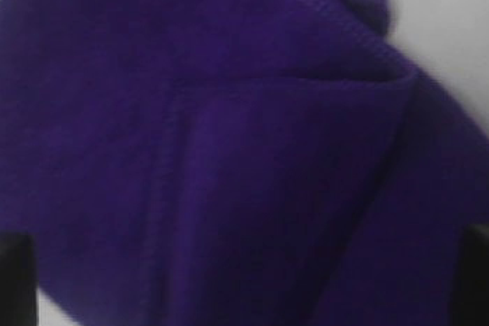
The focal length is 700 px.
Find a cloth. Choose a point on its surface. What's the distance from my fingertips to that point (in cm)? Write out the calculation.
Where the fingertips would meet: at (241, 281), depth ≈ 12.0 cm
Cloth: at (245, 186), depth ≈ 20.7 cm
Ahead = object depth - fingertip depth = 20.7 - 12.0 = 8.7 cm
Right of the fingertips ≈ 0.1 cm
Down from the fingertips ≈ -0.5 cm
Total distance = sqrt(ahead^2 + right^2 + down^2) = sqrt(8.7^2 + 0.1^2 + (-0.5)^2) = 8.7 cm
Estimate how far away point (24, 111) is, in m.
0.224
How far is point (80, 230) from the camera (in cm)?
21.6
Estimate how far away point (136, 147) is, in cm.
21.9
